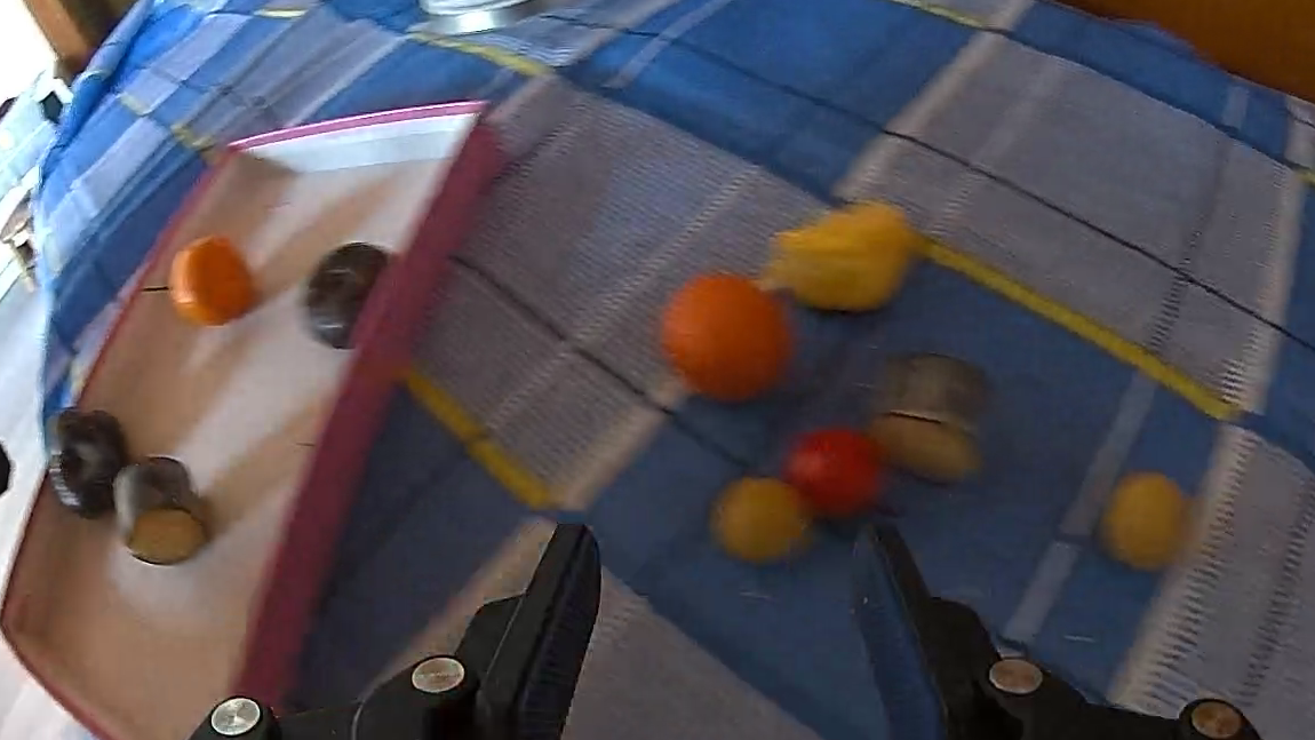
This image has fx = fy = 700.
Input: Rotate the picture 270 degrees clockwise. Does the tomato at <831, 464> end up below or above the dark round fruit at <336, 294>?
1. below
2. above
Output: 2
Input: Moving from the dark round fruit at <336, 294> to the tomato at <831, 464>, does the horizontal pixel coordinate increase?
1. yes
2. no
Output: 1
